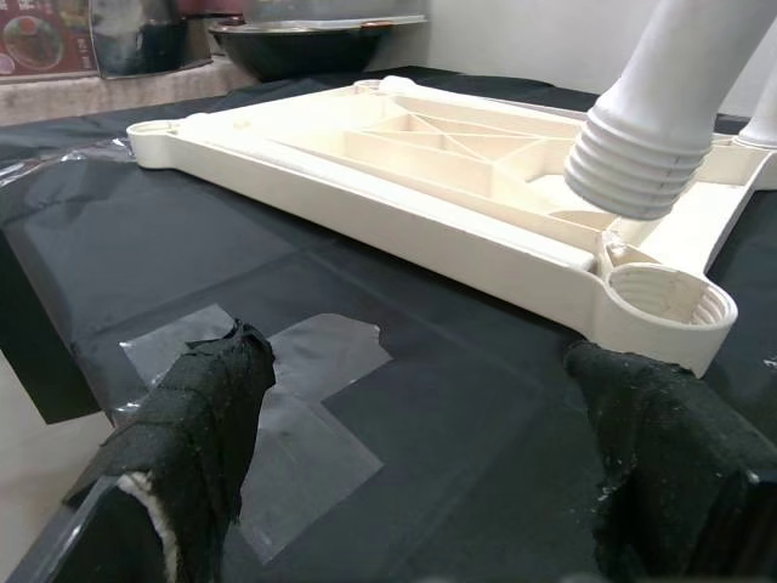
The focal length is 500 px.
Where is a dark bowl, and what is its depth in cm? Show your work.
Pixel: (273, 54)
Edge pixels: (223, 48), (373, 55)
Size in the image = √((373 - 223)² + (55 - 48)²) = 150 px
Real size ≈ 27.1 cm
Distance from the camera = focal length · real size / size in the image = 500 · 27.1 / 150 = 90.3 cm
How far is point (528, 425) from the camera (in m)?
0.200
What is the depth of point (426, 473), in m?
0.181
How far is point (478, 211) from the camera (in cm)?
31.6
